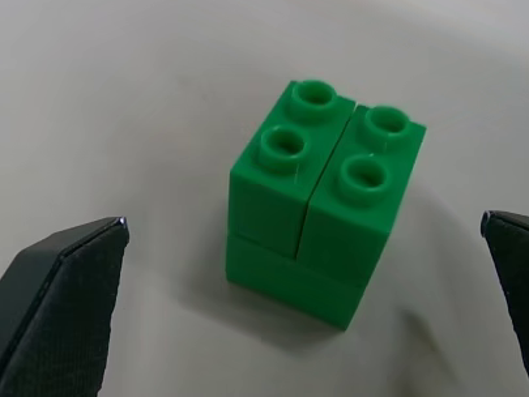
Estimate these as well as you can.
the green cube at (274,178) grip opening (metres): 0.015
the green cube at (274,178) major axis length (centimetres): 3.7
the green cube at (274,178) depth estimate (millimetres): 96
